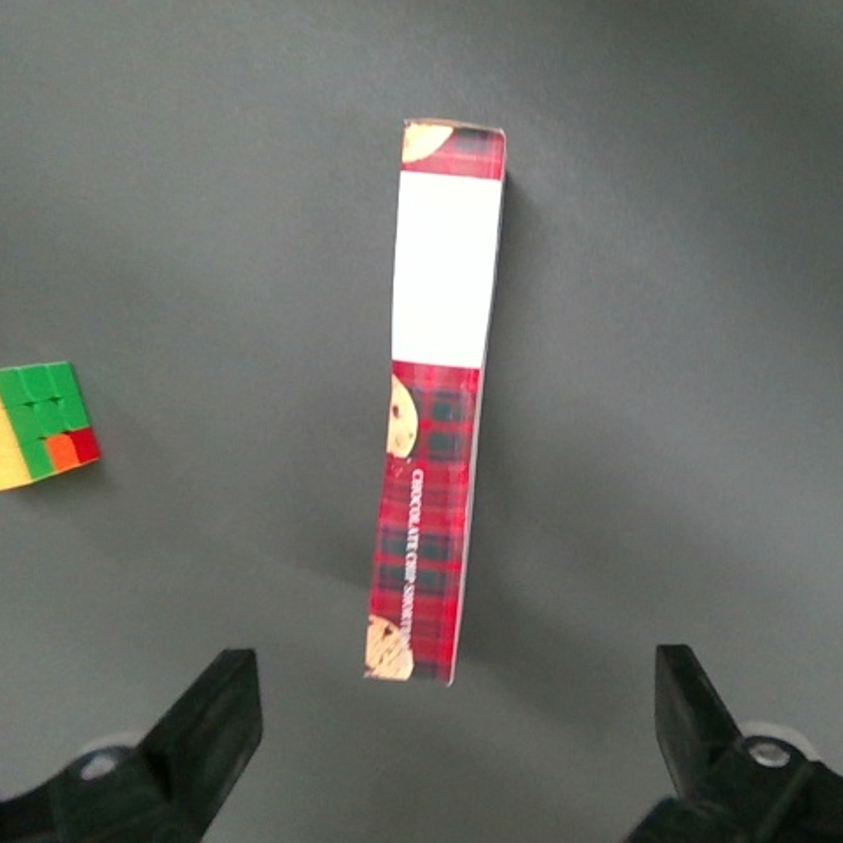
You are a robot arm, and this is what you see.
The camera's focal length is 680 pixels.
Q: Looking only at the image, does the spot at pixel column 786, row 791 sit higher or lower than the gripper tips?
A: lower
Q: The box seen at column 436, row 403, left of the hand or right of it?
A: left
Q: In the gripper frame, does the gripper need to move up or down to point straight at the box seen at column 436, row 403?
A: up
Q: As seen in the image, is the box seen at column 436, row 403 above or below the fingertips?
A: above
